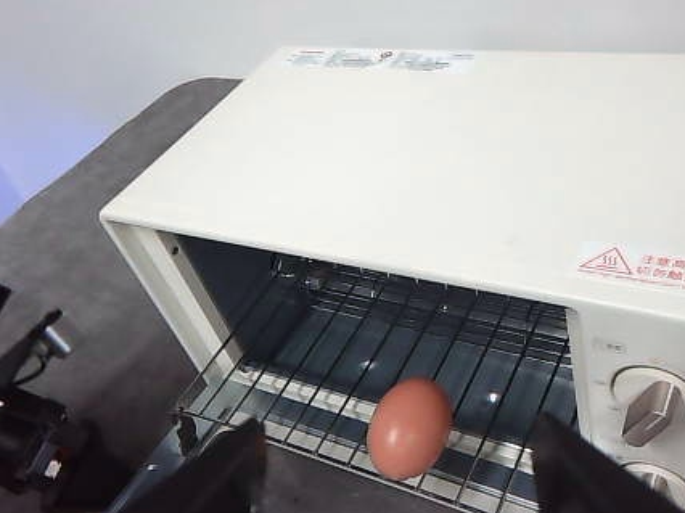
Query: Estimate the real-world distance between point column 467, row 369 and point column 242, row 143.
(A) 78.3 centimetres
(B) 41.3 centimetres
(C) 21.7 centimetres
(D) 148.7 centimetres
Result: (C)
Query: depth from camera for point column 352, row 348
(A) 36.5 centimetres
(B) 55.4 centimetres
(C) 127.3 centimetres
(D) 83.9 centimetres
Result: (B)
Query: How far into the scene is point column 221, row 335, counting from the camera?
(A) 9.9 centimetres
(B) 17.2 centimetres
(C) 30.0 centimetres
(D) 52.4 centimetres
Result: (D)
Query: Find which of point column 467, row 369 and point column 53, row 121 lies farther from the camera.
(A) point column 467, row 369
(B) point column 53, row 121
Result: (B)
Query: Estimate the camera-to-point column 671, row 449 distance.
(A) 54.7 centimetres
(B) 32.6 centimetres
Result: (B)
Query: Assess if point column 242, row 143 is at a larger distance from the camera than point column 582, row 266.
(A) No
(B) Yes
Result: (B)
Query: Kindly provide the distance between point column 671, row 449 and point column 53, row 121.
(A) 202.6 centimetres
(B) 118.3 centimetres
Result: (B)
